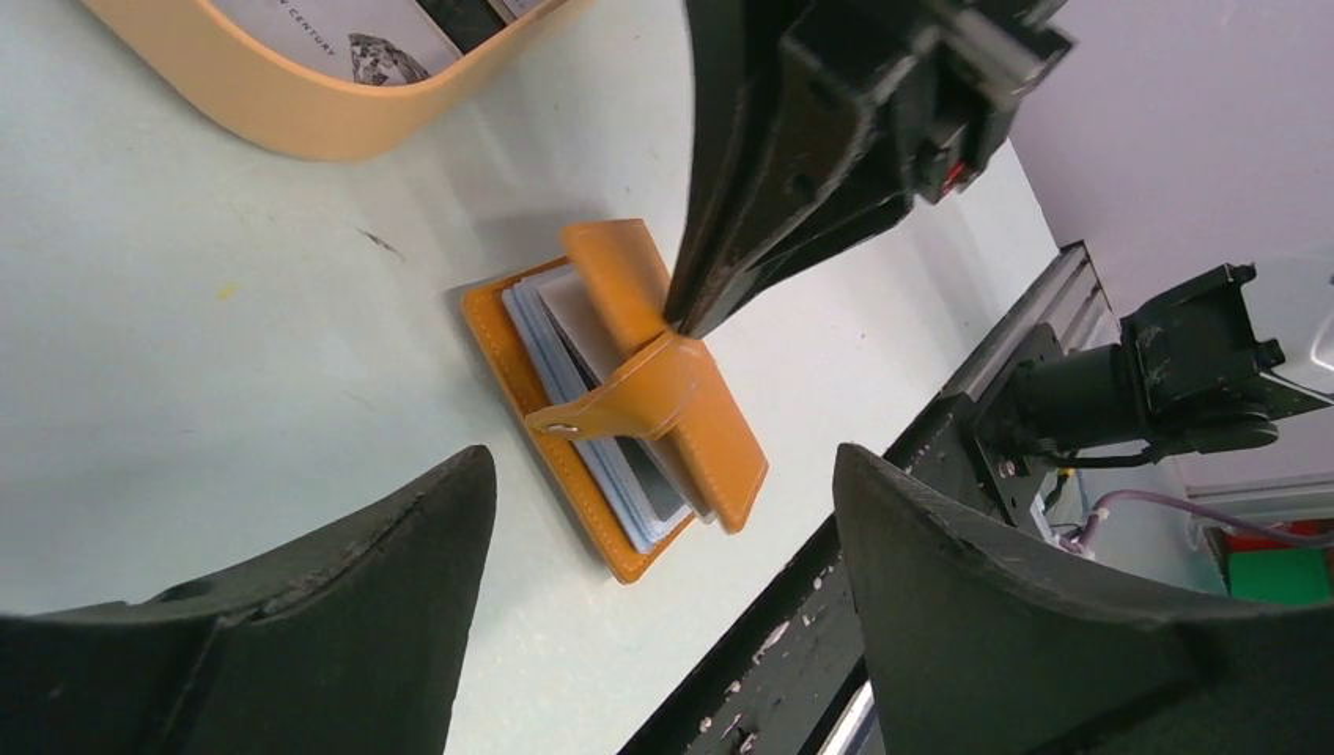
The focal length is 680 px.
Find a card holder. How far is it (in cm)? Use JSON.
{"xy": [664, 400], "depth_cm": 19.1}
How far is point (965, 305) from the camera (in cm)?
45.5
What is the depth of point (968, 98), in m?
0.155
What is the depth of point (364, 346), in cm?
18.6
